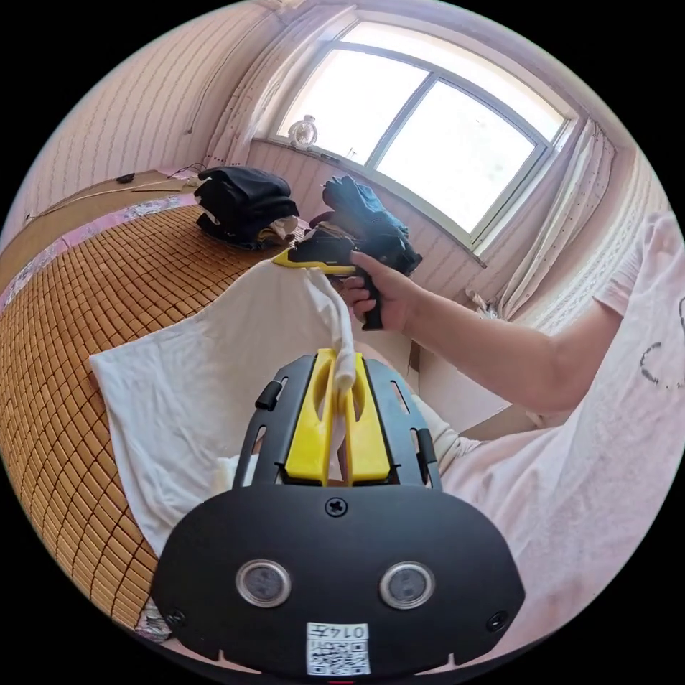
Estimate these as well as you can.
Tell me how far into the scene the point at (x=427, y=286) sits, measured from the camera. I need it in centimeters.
158.2
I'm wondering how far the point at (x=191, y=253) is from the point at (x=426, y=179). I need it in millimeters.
1568
